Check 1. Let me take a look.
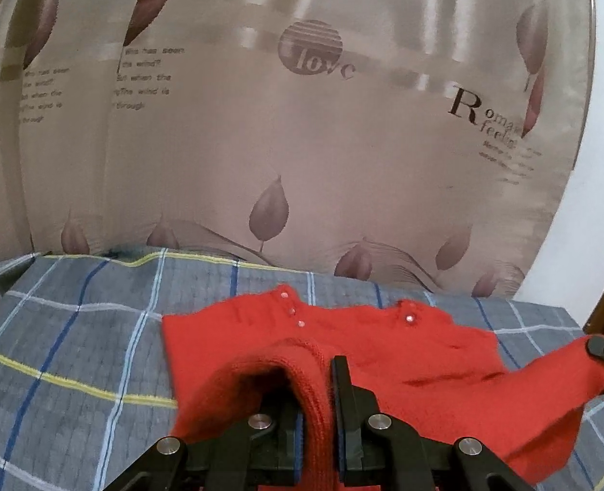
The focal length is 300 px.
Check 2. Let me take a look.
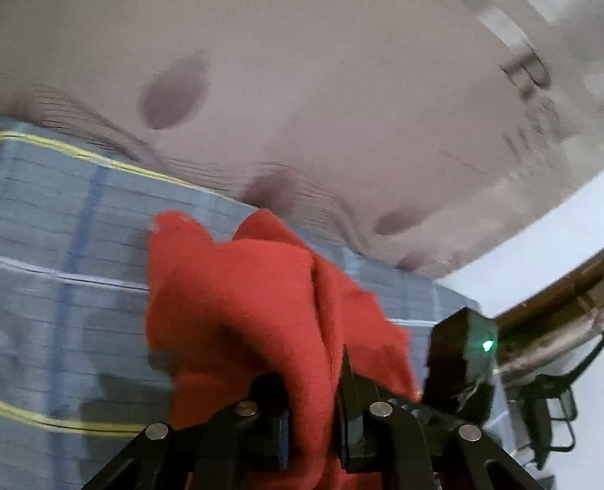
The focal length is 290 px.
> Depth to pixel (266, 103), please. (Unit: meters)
0.233m
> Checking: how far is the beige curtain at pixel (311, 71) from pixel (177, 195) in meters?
0.164m
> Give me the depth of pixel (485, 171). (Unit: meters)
0.275m
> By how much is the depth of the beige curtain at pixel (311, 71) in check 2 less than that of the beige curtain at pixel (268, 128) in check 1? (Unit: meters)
0.130m
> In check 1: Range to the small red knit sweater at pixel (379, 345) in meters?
0.329m
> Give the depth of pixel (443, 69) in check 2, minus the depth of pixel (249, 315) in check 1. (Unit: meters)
-0.139m
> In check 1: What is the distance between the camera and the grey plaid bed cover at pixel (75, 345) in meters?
0.239m
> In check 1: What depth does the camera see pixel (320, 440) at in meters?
0.074m
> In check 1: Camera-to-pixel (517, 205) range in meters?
0.398m
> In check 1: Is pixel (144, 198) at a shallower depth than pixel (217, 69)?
no
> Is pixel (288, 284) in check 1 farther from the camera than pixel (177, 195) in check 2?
yes
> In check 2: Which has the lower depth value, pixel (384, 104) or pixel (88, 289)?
pixel (88, 289)
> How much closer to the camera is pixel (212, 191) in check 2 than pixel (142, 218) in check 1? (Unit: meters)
0.086m
